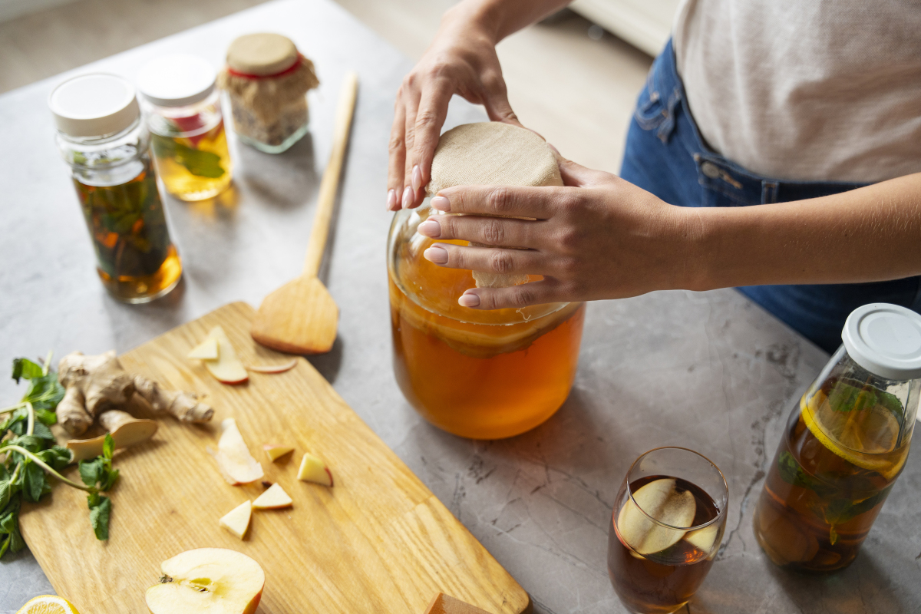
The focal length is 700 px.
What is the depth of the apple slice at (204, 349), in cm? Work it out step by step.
Edge pixels: (188, 353), (218, 353)
True size ≈ 3.8 cm
Size in pixels = 218 - 188 = 30 px
Distance from the camera = focal length · true size / size in pixels = 700 · 3.8 / 30 = 88.7 cm
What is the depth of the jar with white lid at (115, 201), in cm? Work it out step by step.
Edge pixels: (83, 74), (152, 298)
True size ≈ 28.4 cm
Size in pixels = √((152 - 83)² + (298 - 74)²) = 234 px
Distance from the camera = focal length · true size / size in pixels = 700 · 28.4 / 234 = 85.0 cm
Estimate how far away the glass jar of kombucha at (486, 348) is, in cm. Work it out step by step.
Edge pixels: (426, 207), (426, 419)
True size ≈ 21.8 cm
Size in pixels = 419 - 207 = 212 px
Distance from the camera = focal length · true size / size in pixels = 700 · 21.8 / 212 = 72.0 cm
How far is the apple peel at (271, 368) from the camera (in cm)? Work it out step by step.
Edge pixels: (247, 369), (297, 361)
True size ≈ 6.3 cm
Size in pixels = √((297 - 247)² + (369 - 361)²) = 51 px
Distance from the camera = focal length · true size / size in pixels = 700 · 6.3 / 51 = 86.5 cm
